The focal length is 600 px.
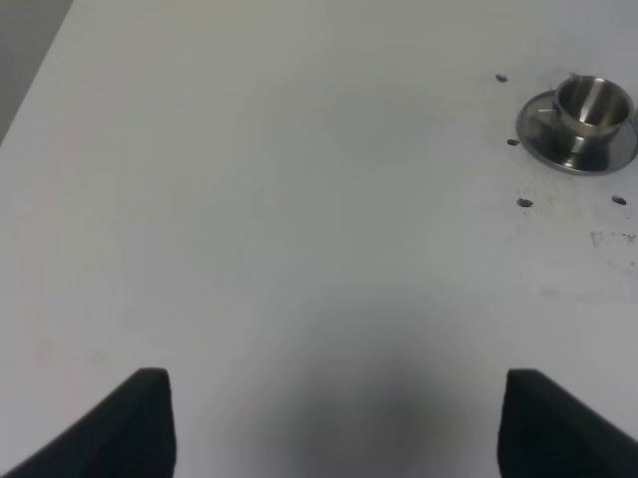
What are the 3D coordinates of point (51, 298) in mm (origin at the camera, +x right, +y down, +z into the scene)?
(-184, 37, 411)

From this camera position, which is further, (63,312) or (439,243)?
(439,243)

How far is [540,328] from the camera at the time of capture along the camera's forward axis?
0.403 meters

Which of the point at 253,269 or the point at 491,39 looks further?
the point at 491,39

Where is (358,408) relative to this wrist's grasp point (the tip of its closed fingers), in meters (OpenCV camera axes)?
(0.017, 0.072, 0.247)

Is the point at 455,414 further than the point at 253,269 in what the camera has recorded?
No

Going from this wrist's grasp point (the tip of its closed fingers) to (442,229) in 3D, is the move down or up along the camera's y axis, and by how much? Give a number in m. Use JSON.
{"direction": "up", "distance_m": 0.040}

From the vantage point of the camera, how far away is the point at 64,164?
1.566 ft

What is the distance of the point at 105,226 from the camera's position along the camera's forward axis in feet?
1.459

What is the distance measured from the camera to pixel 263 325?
402 mm

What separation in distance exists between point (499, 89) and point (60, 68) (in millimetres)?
388

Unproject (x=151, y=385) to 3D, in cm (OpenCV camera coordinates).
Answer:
(-3.1, 2.6, 10.9)

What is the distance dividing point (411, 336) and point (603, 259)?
6.07 inches

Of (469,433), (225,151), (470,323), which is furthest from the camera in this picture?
(225,151)

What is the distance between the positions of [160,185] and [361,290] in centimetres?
17.7

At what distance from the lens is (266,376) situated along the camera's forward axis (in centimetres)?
38.2

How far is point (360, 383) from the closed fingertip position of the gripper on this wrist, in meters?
0.263

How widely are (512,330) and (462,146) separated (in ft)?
0.539

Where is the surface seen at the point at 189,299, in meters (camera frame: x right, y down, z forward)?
(-0.091, 0.038, 0.411)

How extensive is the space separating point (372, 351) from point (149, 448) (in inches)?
11.59

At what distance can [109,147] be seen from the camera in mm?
488

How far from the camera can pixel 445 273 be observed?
42.6cm

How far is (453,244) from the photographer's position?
44.0cm

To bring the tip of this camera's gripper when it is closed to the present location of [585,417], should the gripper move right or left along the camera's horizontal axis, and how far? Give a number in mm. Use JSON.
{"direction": "right", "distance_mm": 39}

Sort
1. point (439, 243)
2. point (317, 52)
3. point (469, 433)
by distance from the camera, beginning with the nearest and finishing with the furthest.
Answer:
point (469, 433) < point (439, 243) < point (317, 52)

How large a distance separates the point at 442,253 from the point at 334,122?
150mm

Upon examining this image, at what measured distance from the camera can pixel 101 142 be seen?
49.0cm
